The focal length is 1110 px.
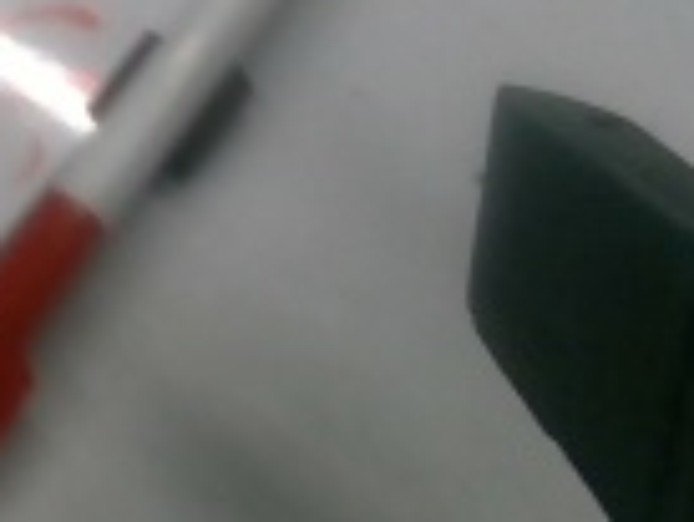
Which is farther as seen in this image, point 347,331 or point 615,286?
point 347,331

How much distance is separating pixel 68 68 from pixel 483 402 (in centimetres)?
7.6

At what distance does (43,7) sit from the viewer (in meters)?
0.166

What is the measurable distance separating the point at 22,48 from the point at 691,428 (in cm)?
11.5

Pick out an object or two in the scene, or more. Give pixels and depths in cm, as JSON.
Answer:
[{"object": "red-capped marker", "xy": [159, 124], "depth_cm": 15.4}]

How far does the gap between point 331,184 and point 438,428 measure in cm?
3.7

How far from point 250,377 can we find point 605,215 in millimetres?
69

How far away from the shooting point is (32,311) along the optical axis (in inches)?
5.64

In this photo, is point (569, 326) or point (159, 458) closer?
point (569, 326)

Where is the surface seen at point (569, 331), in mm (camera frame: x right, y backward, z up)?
(18, -97, -6)

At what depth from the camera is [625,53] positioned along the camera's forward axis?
0.176 m

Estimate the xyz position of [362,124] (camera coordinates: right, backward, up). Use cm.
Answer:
(0.2, -16.7, 2.0)

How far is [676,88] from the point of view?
0.570 ft

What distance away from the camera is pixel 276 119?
0.166 m

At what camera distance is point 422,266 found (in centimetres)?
15.9

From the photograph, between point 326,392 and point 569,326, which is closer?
point 569,326

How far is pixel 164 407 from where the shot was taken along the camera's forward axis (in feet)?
0.481

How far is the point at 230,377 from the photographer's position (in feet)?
0.490
